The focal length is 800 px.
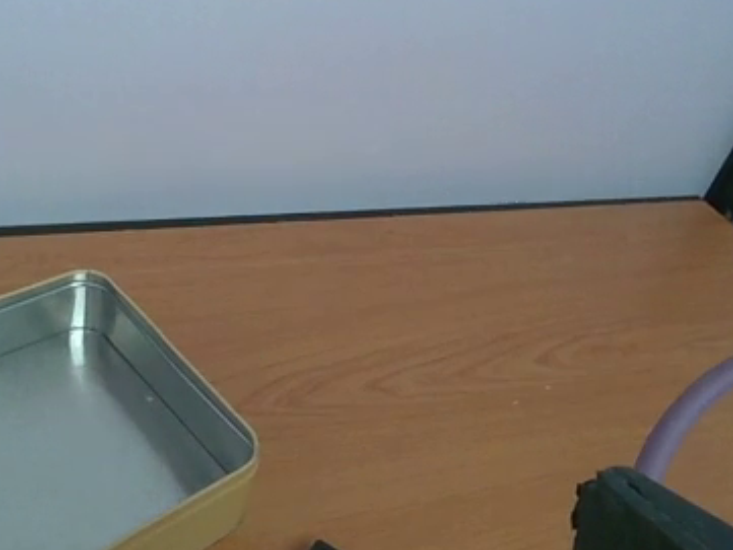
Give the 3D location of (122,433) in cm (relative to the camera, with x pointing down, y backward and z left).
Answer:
(9.7, -47.3, 14.8)

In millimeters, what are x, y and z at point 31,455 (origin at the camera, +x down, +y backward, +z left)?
(106, -444, 194)

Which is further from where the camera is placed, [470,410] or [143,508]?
[470,410]

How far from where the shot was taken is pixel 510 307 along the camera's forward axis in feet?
2.233

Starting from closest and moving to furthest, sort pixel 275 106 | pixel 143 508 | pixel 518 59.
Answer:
pixel 143 508, pixel 275 106, pixel 518 59

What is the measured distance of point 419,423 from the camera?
21.65 inches

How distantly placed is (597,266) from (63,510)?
1.724ft

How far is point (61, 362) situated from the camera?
19.80 inches

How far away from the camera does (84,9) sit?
0.535 m

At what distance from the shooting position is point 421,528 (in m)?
0.483

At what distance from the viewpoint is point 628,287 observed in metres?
0.748

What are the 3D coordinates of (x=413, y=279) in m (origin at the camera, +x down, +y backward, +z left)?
(0.003, -0.679, -0.037)

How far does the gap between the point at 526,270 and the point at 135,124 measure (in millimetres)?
363

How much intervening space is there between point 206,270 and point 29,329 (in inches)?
6.27

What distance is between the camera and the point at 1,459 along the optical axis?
436mm

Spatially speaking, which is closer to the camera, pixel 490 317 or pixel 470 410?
pixel 470 410

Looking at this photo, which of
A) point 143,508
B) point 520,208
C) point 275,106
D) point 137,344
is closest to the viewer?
point 143,508

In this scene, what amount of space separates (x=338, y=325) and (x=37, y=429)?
23.5 cm

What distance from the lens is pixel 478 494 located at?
20.24 inches

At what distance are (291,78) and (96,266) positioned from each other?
22.1 cm

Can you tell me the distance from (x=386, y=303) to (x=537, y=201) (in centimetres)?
30.6

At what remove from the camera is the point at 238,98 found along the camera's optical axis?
639 millimetres
